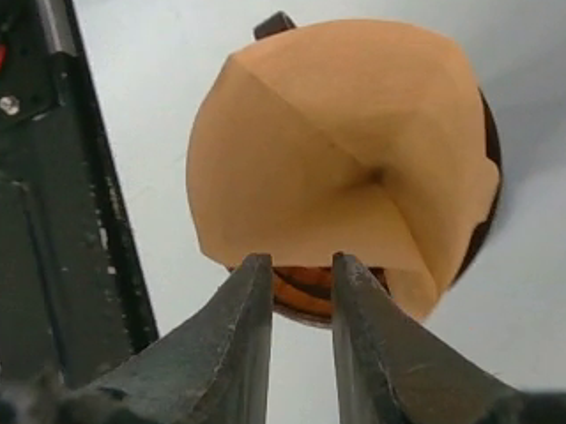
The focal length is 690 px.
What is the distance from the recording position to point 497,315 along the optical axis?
41.0 centimetres

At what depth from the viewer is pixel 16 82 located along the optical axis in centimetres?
53.7

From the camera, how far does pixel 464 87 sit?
218 millimetres

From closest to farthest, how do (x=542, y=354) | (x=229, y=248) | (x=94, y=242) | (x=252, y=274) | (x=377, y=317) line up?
(x=377, y=317)
(x=252, y=274)
(x=229, y=248)
(x=542, y=354)
(x=94, y=242)

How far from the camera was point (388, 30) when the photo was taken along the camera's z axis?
22.3 centimetres

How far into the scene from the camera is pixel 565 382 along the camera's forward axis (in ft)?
1.295

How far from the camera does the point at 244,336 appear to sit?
0.326ft

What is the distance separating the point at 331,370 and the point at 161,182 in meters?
0.177

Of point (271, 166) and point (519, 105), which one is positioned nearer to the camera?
point (271, 166)

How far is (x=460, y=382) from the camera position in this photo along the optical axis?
80 millimetres

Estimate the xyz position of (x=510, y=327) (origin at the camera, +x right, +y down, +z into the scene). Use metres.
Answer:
(0.135, 0.069, 0.407)

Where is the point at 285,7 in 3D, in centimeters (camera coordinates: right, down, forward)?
(0.2, -14.0, 47.0)

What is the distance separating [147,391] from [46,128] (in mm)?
488

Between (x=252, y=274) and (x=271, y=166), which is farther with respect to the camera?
(x=271, y=166)

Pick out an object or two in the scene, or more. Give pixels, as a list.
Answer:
- filter (344,159)

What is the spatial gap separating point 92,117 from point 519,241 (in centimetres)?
32.4

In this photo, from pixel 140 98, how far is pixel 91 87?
0.160 feet

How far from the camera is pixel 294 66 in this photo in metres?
0.238
